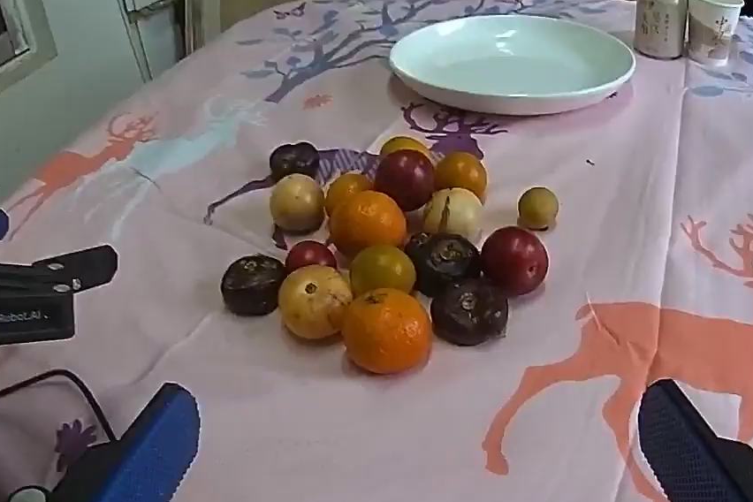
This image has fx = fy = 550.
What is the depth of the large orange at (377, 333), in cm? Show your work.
True size ≈ 4.4 cm
Edges: (344, 343), (429, 318)
Apparent size = sqrt((429 - 344)^2 + (343 - 318)^2) = 89 px
Depth = focal length * true size / apparent size = 550 * 4.4 / 89 = 27.2 cm
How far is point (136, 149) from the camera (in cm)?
51.0
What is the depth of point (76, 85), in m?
1.295
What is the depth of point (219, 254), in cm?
36.7
